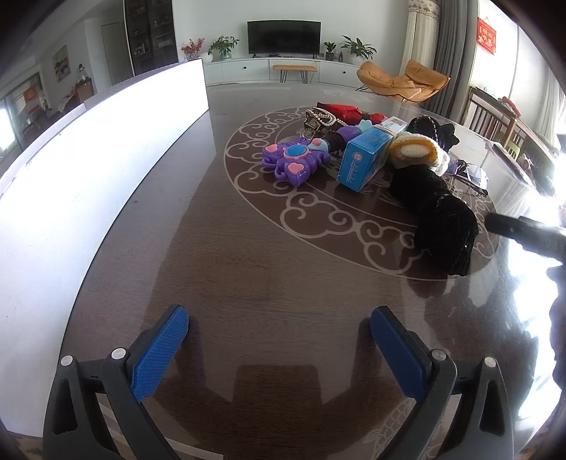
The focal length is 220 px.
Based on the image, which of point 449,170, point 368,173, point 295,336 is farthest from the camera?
point 449,170

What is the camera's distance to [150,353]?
6.8 centimetres

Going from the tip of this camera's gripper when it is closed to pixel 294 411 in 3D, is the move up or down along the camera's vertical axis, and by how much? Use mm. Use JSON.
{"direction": "down", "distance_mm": 48}

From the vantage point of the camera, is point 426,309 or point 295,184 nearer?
point 426,309

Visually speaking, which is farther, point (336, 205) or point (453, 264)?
point (336, 205)

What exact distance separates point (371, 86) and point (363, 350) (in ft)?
6.813

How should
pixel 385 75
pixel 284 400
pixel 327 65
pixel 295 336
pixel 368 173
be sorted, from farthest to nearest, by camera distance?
pixel 327 65 → pixel 385 75 → pixel 368 173 → pixel 295 336 → pixel 284 400

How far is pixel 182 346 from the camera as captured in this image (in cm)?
10.6

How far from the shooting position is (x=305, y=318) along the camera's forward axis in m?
0.116

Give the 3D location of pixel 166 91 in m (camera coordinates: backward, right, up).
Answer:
(-0.190, -0.136, 0.187)

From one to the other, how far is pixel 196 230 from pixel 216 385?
0.357 feet

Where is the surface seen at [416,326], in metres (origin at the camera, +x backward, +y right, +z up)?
(-0.108, 0.086, -0.050)

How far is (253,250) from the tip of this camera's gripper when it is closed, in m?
0.037

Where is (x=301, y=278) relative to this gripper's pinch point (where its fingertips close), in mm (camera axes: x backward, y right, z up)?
(-1, 15, 15)

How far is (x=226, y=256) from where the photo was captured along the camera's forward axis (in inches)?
5.58

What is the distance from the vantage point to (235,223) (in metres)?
0.158

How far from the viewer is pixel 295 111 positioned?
0.297 meters

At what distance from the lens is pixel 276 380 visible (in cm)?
9.6

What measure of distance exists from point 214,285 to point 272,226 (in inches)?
2.26

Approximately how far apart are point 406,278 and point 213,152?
0.224 meters

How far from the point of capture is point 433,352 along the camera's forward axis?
0.207ft

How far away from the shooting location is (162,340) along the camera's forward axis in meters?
0.080

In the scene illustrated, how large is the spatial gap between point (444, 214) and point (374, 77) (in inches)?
86.82

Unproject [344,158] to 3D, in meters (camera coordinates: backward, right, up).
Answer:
(-0.158, 0.053, 0.069)

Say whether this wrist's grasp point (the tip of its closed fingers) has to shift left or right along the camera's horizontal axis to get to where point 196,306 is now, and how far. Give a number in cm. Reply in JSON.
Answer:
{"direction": "left", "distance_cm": 4.9}

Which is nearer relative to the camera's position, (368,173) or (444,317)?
(444,317)

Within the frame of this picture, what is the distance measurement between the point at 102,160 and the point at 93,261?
8.8cm
